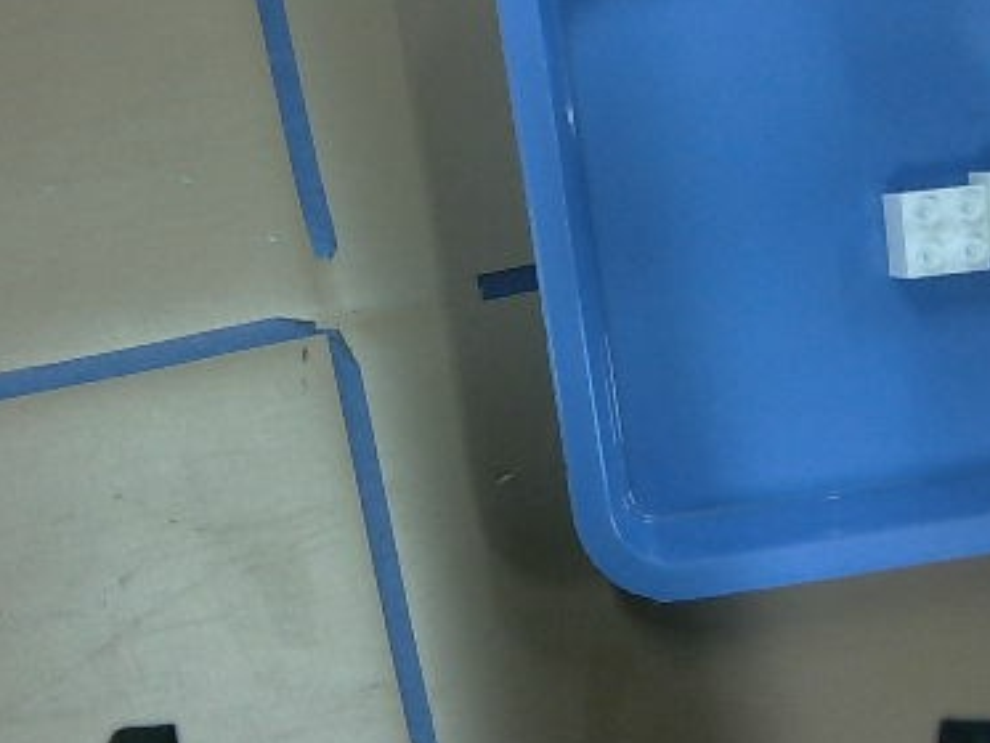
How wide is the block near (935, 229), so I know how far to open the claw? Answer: Approximately 1.4 inches
